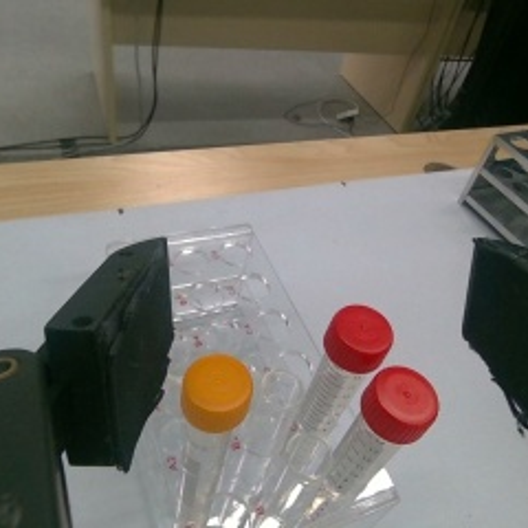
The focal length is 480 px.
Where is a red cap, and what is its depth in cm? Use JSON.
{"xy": [399, 397], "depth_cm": 14.0}
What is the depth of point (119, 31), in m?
1.362
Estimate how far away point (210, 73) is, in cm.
211.9
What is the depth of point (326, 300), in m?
0.335
